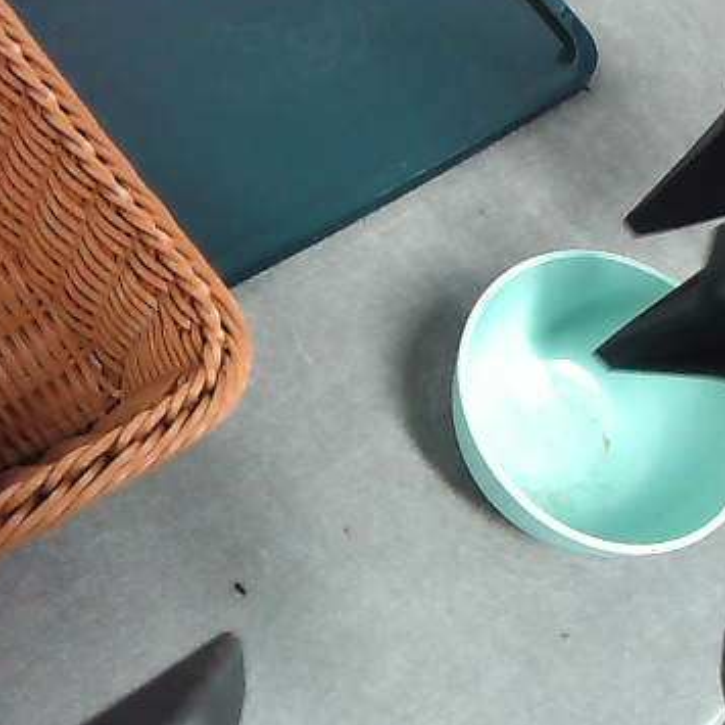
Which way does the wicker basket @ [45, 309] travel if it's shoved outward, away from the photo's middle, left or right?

left

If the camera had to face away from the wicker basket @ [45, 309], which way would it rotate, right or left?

right

